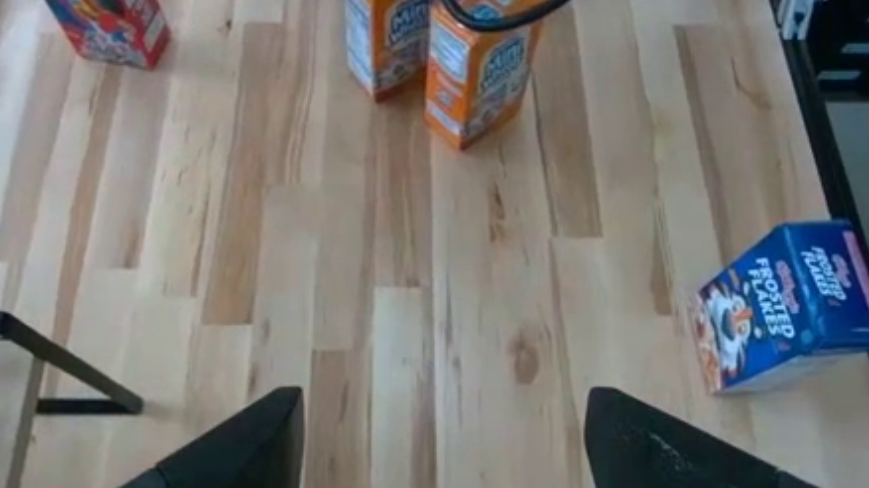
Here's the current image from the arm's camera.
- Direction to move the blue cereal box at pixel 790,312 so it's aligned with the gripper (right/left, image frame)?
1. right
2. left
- 2.
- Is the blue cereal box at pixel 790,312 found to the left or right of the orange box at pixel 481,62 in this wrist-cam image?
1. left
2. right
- 2.
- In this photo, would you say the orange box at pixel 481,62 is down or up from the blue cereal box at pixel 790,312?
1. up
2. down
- 1.
